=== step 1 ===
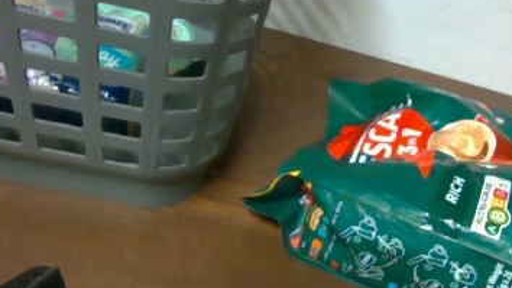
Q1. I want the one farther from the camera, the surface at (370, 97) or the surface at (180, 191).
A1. the surface at (370, 97)

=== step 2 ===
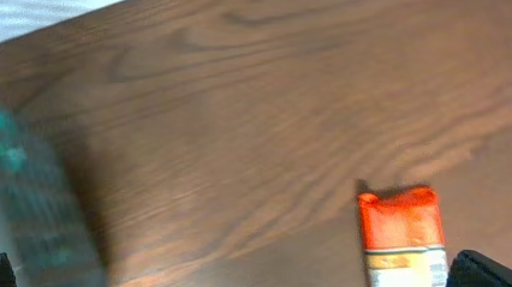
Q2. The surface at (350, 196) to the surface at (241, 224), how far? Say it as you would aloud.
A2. thirteen centimetres

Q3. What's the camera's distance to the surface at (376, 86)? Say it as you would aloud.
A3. fifty centimetres

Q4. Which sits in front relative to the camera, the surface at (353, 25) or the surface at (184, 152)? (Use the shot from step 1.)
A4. the surface at (184, 152)

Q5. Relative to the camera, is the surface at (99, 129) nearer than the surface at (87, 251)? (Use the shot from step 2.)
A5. no

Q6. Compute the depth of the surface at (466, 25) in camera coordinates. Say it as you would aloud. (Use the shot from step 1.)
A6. fifty-six centimetres

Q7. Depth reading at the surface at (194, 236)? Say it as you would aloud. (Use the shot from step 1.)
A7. thirty-two centimetres

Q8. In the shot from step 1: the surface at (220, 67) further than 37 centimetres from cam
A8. no

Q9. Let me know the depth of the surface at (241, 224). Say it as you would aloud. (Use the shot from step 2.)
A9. forty-five centimetres

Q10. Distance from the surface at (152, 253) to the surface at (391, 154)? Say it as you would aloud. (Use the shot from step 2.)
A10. thirty-one centimetres

